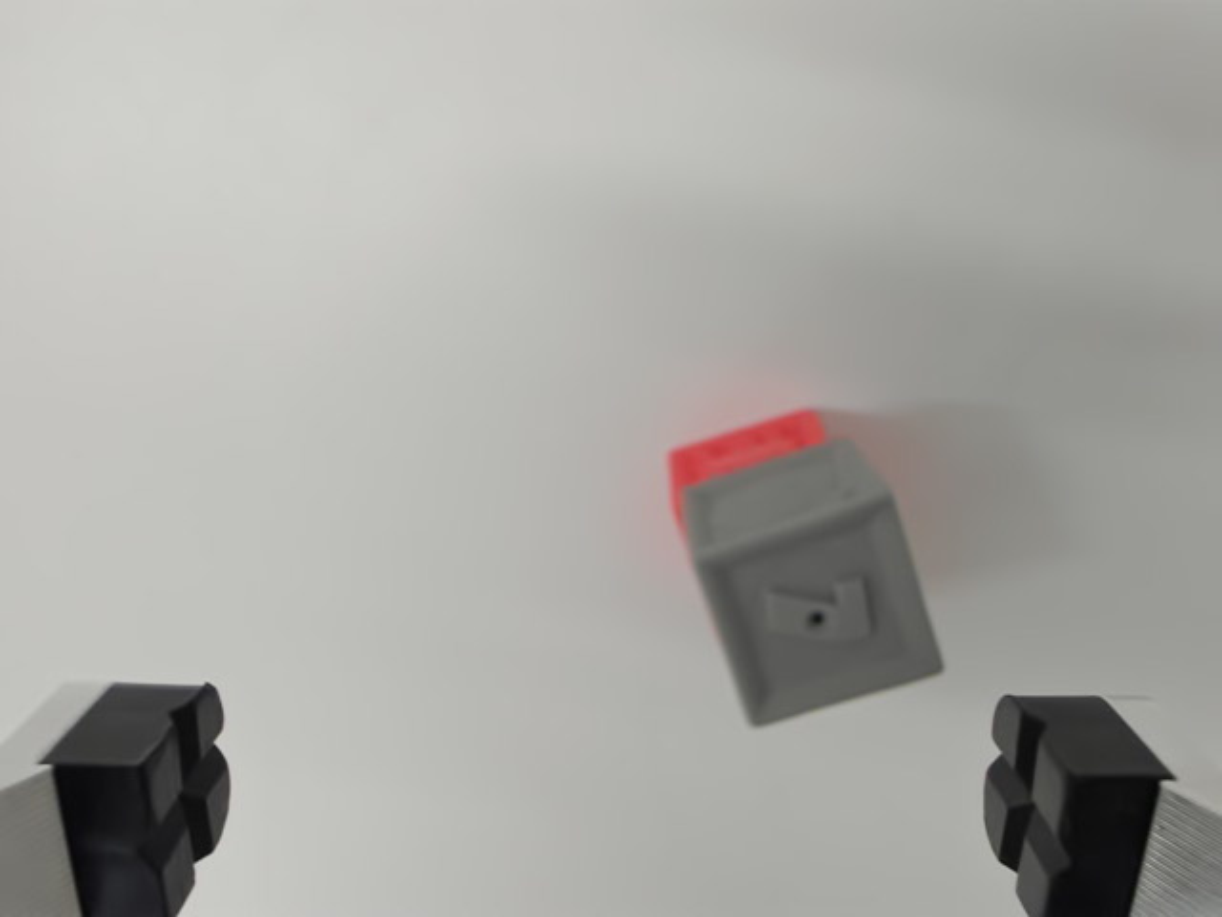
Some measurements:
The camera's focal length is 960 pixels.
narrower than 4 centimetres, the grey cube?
No
